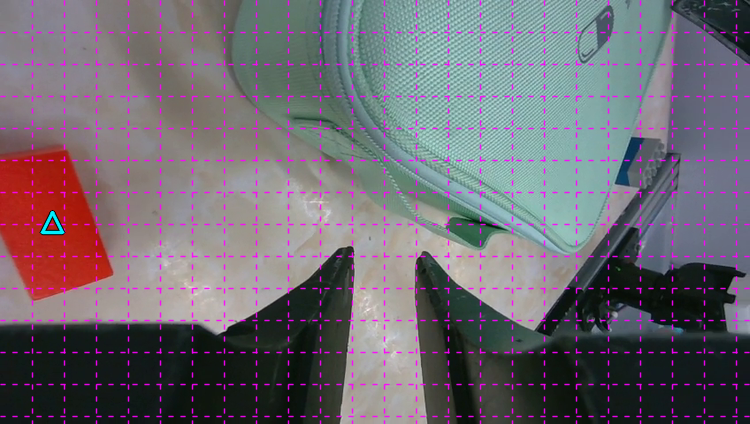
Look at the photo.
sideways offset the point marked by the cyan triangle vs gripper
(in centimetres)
11.5 left

